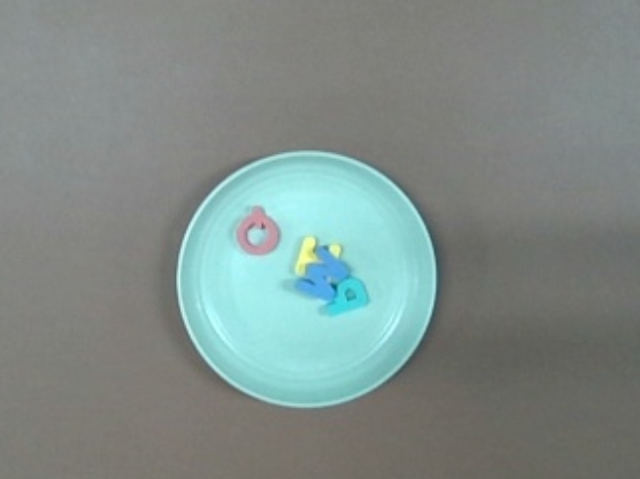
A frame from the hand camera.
Q: width of the mint green plate at column 266, row 335 in cm? Format: JSON
A: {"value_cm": 19.9}
Q: How far is the mint green plate at column 266, row 335 from me, looking through this camera in cm? Format: JSON
A: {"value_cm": 61.6}
